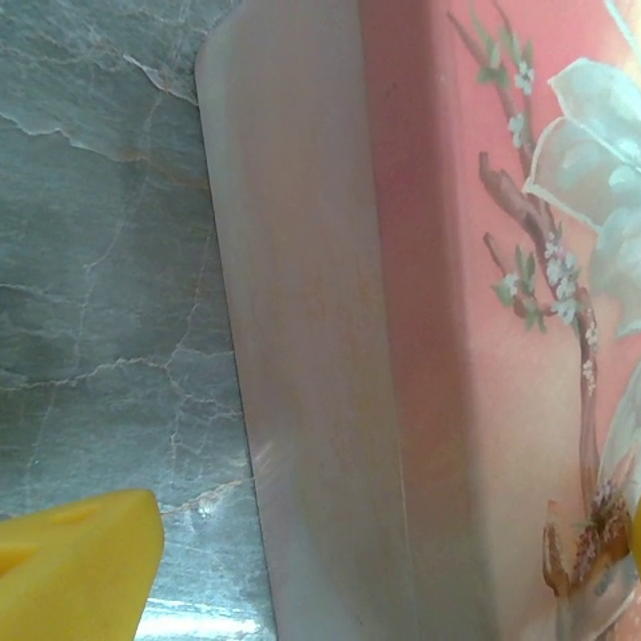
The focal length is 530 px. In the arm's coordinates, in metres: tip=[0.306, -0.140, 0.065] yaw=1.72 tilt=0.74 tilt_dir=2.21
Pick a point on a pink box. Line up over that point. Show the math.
Pink box: pixel (517, 223)
Going straight down, the gripper lands at: (394, 516)
Offset right in the image ≈ -0.003 m
Offset up in the image ≈ 0.049 m
Image right, in the arm's axes = (cos(yaw), sin(yaw)) = (cos(1.72), sin(1.72)) = (-0.149, 0.989)
Image up, in the arm's axes = (-sin(yaw), cos(yaw)) = (-0.989, -0.149)
Move = offset right · image right + offset up · image up = -0.003 · (-0.149, 0.989) + 0.049 · (-0.989, -0.149) = (-0.048, -0.010) m
New position = tip + move = (0.306, -0.140) + (-0.048, -0.010) = (0.258, -0.150) m
Distance to move = √((-0.048)² + (-0.010)²) = 0.049 m
Lined up to begin with (within 0.02 m)? 0.049 ≥ 0.02, so no
